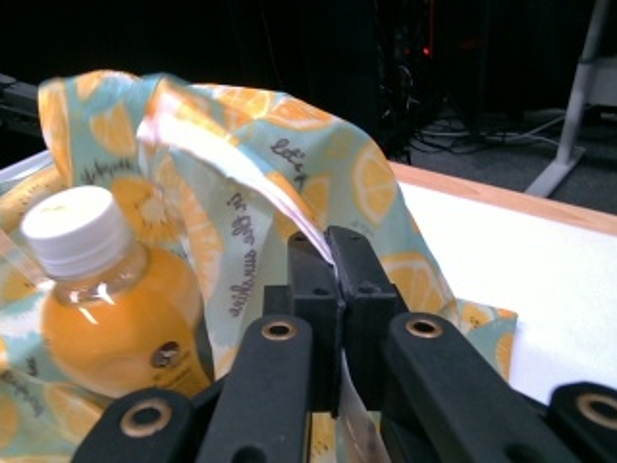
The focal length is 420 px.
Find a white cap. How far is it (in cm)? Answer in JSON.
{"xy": [78, 234], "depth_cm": 13.1}
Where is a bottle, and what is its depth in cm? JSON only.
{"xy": [122, 307], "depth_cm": 14.4}
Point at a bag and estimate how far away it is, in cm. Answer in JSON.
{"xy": [230, 166], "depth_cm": 11.6}
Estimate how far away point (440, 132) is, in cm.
190.7
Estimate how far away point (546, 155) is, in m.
1.621
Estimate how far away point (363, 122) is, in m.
1.683
